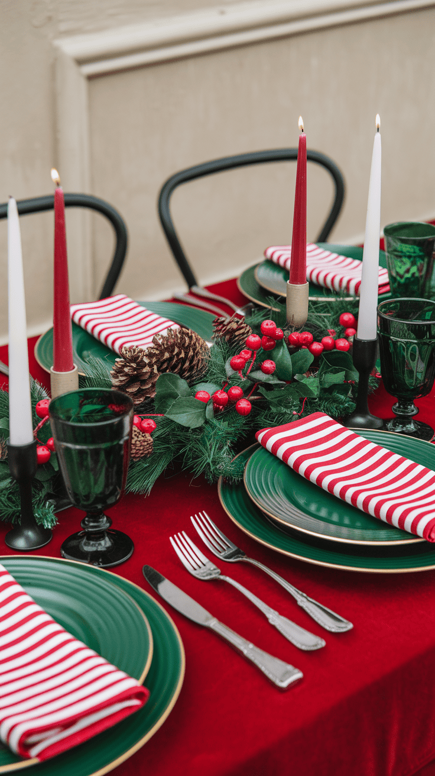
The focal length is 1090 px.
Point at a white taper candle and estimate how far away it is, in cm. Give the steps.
Pixel: (17, 337)
Endpoints: (12, 199), (22, 444)
Size in the image = sqrt((22 - 12)^2 + (444 - 199)^2) = 245 px
Real size: about 22.9 cm
Distance = focal length * real size / size in the image = 1090 * 22.9 / 245 = 101.9 cm
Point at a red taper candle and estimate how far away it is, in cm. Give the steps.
Pixel: (60, 288)
Endpoints: (54, 169), (64, 371)
Size in the image = sqrt((64 - 54)^2 + (371 - 169)^2) = 202 px
Real size: about 20.0 cm
Distance = focal length * real size / size in the image = 1090 * 20.0 / 202 = 107.9 cm
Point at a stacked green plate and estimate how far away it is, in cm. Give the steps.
Pixel: (106, 353)
Endpoints: (35, 356), (210, 313)
Size in the image = sqrt((210 - 35)^2 + (356 - 313)^2) = 180 px
Real size: about 24.8 cm
Distance = focal length * real size / size in the image = 1090 * 24.8 / 180 = 150.2 cm
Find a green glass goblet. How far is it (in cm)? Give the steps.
Pixel: (93, 469)
Endpoints: (90, 388), (101, 566)
Size in the image = sqrt((101 - 90)^2 + (566 - 388)^2) = 178 px
Real size: about 16.6 cm
Distance = focal length * real size / size in the image = 1090 * 16.6 / 178 = 101.7 cm
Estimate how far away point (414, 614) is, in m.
0.995
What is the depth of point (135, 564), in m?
1.060
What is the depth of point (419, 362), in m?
1.211
